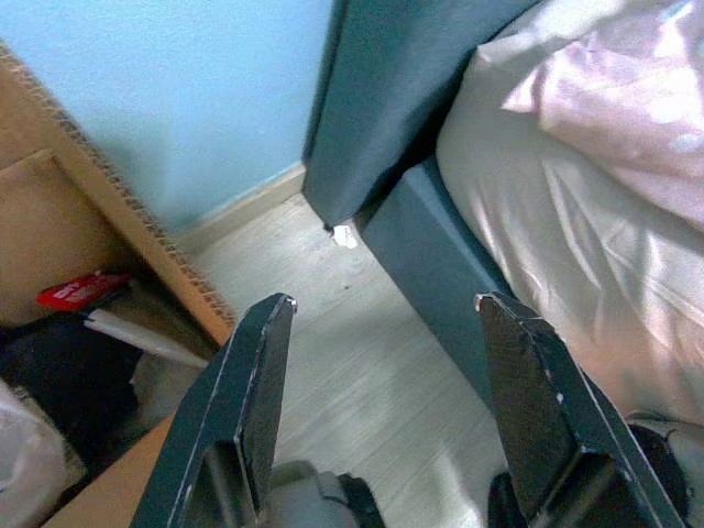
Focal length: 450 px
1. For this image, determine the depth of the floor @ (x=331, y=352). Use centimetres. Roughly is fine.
That's 66 centimetres.
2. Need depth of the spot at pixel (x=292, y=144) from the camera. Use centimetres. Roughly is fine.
The depth is 59 centimetres.
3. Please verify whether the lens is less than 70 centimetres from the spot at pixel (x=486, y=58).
yes
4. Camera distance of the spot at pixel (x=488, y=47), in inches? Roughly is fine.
Somewhere near 15 inches.
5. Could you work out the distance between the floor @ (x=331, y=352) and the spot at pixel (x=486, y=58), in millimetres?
Estimated: 435 millimetres.
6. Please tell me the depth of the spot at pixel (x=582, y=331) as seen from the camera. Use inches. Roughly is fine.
Depth: 16 inches.
